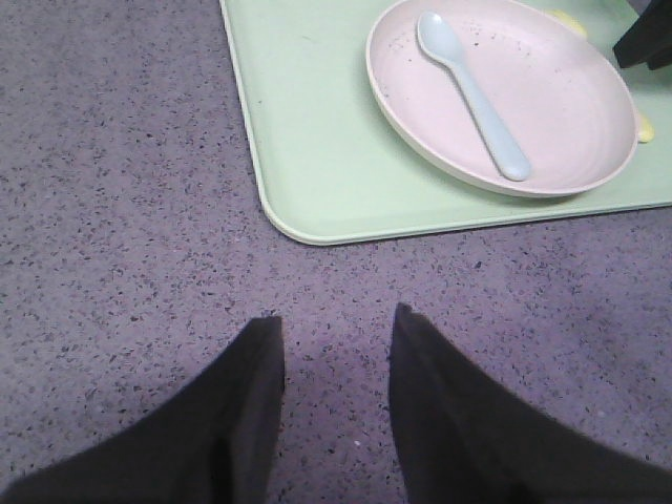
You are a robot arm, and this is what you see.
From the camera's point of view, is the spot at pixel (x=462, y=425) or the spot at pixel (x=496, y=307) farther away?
the spot at pixel (x=496, y=307)
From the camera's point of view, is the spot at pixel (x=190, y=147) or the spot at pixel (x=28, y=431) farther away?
the spot at pixel (x=190, y=147)
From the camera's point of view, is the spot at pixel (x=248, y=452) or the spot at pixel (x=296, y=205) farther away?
the spot at pixel (x=296, y=205)
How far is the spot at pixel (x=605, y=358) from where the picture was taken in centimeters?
29.2 centimetres
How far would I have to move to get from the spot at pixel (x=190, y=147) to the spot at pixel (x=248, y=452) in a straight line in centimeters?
25.7 centimetres
